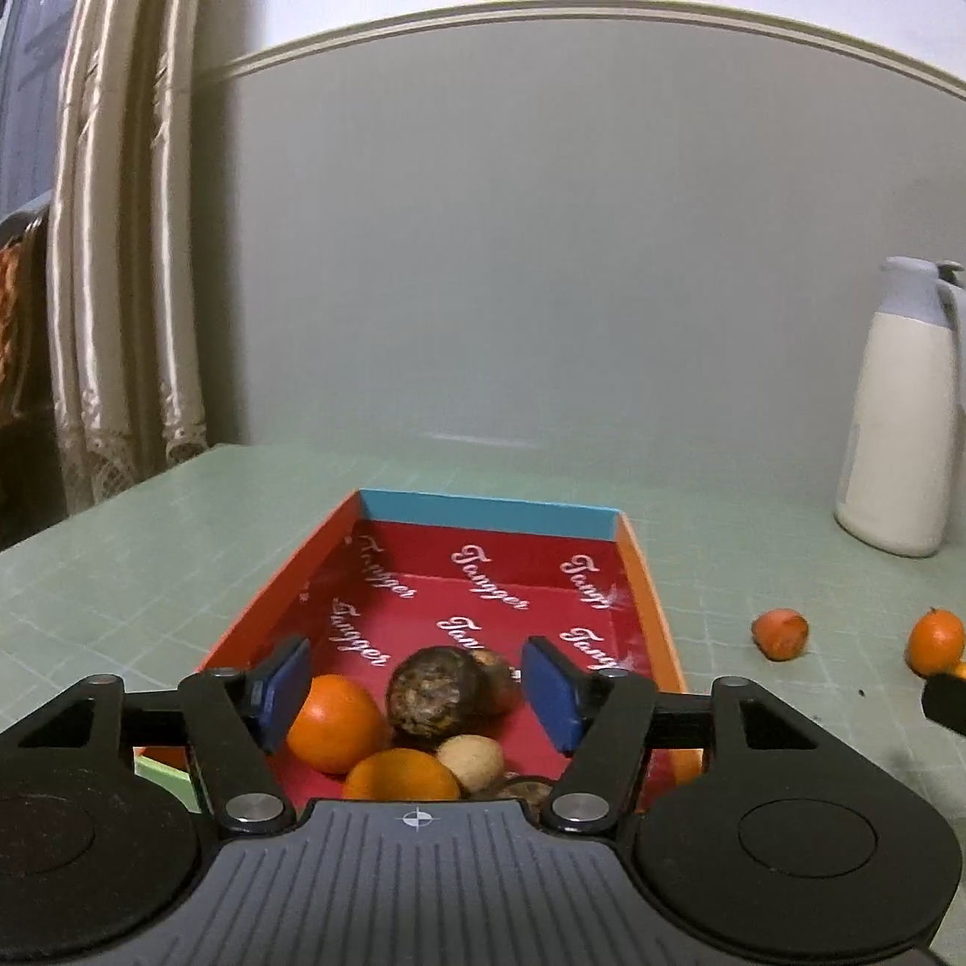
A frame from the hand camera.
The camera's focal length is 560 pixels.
**Question:** will need to grip the dark brown round fruit at (x=437, y=692), how wide is it
A: 61 millimeters
B: 41 millimeters
C: 89 millimeters
D: 130 millimeters
**Answer:** B: 41 millimeters

**Question:** What's the depth to the dark brown round fruit at (x=437, y=692)?
A: 333 millimeters
B: 210 millimeters
C: 133 millimeters
**Answer:** B: 210 millimeters

**Question:** distance from the dark brown round fruit at (x=437, y=692) to the orange fruit at (x=337, y=729)?
A: 43 millimeters
B: 24 millimeters
**Answer:** A: 43 millimeters

